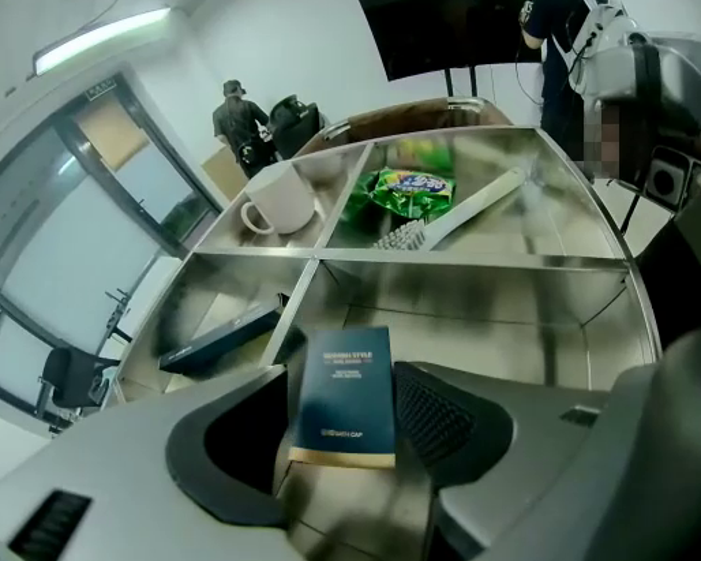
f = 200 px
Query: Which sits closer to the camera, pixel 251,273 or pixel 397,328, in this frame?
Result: pixel 397,328
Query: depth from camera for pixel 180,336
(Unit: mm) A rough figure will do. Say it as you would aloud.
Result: two hundred fifty-eight millimetres
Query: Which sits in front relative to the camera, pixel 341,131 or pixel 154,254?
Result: pixel 341,131
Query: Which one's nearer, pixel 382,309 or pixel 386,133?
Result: pixel 382,309
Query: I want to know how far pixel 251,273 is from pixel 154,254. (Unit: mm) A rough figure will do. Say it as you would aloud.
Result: two thousand eight hundred forty-seven millimetres
